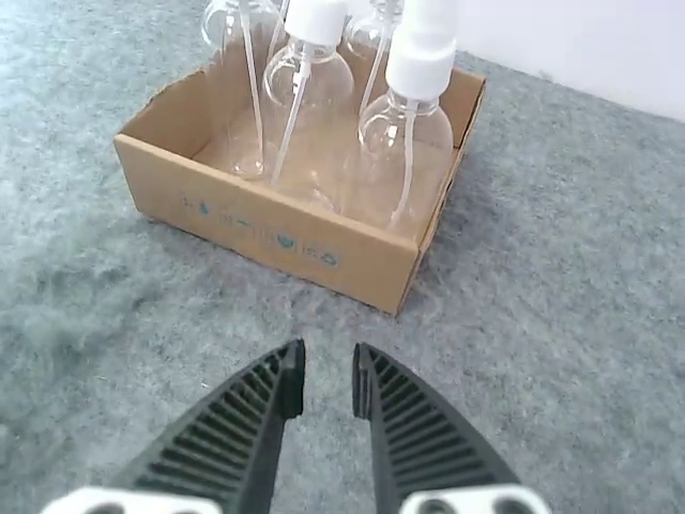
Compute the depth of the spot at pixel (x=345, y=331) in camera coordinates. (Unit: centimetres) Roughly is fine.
25 cm
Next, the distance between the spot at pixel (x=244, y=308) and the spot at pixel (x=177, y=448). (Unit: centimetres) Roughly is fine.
17 cm
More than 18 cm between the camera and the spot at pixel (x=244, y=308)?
yes
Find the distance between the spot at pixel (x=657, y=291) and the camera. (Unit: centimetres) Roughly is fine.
29 cm
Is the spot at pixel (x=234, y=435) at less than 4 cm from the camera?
no
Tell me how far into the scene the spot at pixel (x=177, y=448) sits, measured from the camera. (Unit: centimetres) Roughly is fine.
9 cm
